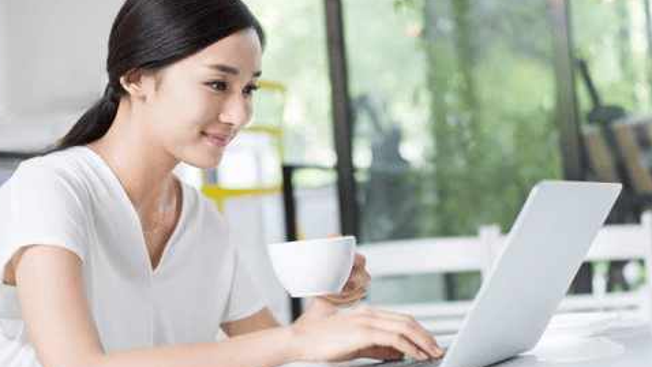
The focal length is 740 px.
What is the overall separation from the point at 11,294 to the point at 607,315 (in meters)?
0.77

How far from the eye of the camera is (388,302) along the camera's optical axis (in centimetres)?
328

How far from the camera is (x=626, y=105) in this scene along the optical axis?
10.4ft

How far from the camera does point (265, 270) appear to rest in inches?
148

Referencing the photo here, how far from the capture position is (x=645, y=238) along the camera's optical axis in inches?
79.7

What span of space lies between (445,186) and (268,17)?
4.29 ft

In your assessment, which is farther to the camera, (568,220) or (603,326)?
(603,326)

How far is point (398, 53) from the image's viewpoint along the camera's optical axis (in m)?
3.31

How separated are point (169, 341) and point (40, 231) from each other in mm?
402

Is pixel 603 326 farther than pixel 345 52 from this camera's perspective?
No

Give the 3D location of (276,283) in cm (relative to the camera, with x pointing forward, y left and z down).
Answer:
(379, 25, 51)

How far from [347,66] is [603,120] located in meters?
1.16

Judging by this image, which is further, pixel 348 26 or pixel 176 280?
pixel 348 26

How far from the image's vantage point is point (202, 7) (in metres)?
1.08

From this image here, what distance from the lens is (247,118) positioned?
44.7 inches

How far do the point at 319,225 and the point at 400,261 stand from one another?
151 centimetres

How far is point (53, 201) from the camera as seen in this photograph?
92 centimetres

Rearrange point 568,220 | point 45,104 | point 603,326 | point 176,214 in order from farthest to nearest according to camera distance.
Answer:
1. point 45,104
2. point 176,214
3. point 603,326
4. point 568,220

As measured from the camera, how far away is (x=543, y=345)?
862 millimetres

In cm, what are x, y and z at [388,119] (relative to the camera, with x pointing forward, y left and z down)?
(332, -28, -29)

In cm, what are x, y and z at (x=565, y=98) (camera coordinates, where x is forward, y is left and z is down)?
(291, -96, -34)

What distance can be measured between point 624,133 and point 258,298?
91.9 inches

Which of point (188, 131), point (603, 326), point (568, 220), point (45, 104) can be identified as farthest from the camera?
point (45, 104)
